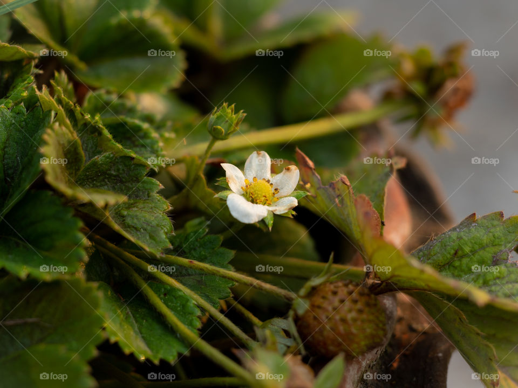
Before I do anything, I need to know how wide the white flower at pixel (259, 188) is.
Answer:
1.8 cm
What does the unripe green strawberry at pixel (341, 320) measure across?
Answer:
2.1 cm
what length is the green leaf at pixel (103, 175)
Answer:
4.8 cm
need distance the white flower at pixel (259, 188) to the unripe green strawberry at pixel (341, 320)
Answer:
3.9 cm
